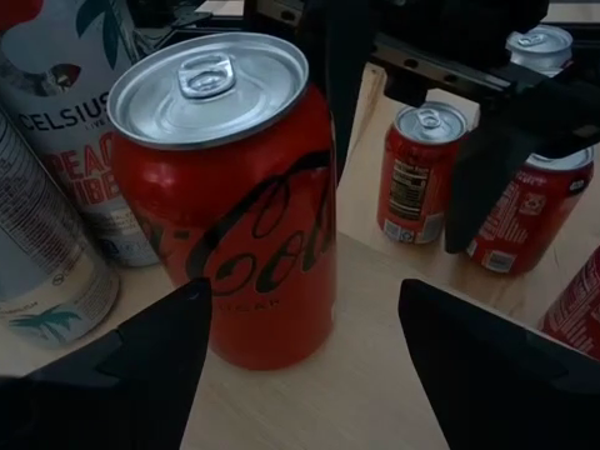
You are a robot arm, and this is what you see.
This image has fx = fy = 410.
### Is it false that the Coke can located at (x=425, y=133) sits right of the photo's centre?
no

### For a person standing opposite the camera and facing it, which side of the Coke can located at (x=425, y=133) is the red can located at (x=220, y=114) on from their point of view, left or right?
right

